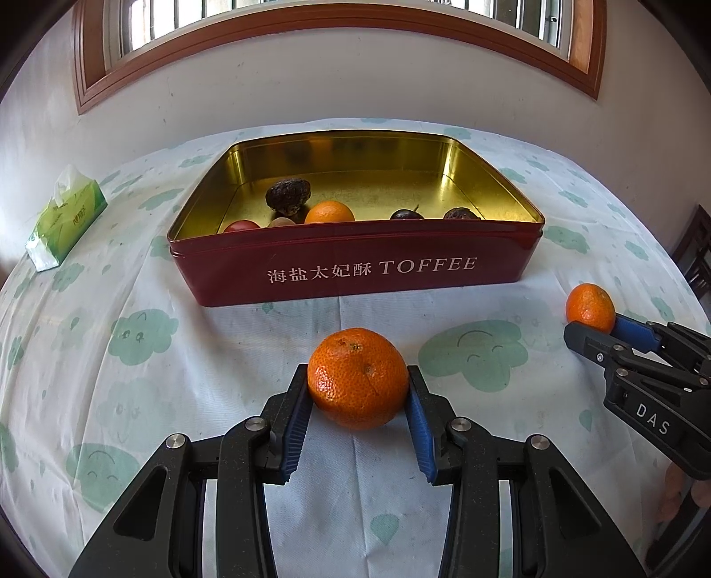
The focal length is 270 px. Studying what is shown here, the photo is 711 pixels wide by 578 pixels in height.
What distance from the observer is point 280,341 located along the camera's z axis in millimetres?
142

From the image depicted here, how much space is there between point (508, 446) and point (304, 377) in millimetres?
80

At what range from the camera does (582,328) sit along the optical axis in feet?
0.414

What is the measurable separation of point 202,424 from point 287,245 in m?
0.099

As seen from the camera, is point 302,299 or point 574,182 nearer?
point 302,299

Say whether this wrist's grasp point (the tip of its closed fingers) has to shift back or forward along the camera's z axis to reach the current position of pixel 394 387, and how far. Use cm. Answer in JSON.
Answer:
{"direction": "back", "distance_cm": 3.4}

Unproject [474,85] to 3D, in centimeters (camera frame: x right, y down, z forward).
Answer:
(28.3, -52.2, 46.2)

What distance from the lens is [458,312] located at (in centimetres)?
15.7

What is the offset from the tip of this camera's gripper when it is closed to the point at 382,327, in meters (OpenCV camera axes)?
(0.014, -0.020, 0.019)

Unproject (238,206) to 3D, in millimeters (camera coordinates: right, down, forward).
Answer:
(-112, -89, 230)

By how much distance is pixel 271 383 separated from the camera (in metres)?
0.125

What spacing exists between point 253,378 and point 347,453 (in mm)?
59

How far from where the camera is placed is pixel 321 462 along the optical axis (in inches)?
4.01

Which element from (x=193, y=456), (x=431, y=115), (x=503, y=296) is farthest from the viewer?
(x=431, y=115)

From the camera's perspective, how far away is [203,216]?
173mm

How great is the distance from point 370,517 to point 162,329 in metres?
0.158

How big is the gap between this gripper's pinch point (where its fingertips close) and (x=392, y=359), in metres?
0.033

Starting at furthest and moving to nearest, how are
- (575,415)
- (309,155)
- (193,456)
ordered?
1. (309,155)
2. (575,415)
3. (193,456)

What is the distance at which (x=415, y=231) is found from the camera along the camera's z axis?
134mm

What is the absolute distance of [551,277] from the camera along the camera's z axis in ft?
0.594

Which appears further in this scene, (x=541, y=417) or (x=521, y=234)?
(x=521, y=234)

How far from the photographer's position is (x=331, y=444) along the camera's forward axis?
4.23 inches

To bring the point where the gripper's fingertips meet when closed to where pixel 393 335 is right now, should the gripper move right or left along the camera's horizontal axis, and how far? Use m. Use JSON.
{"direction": "right", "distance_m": 0.020}

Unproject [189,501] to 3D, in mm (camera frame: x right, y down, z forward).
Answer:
(-45, 54, 48)

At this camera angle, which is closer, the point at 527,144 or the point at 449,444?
the point at 449,444

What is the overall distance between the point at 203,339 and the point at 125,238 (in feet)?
0.643

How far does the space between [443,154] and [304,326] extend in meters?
0.244
